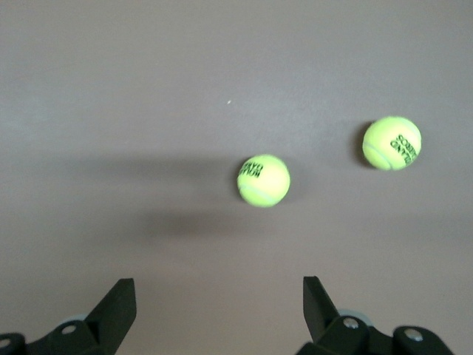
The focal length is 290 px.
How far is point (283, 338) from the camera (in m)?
0.439
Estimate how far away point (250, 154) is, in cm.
40.5
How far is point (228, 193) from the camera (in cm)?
41.2
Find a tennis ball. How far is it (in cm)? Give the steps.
Location: (264, 180)
Opposite edges: (244, 200), (282, 161)
Size in pixels = sqrt((282 - 244)^2 + (200 - 161)^2) = 54 px
Actual size: about 7.0 cm
Depth = focal length * actual size / size in pixels = 290 * 7.0 / 54 = 37.6 cm
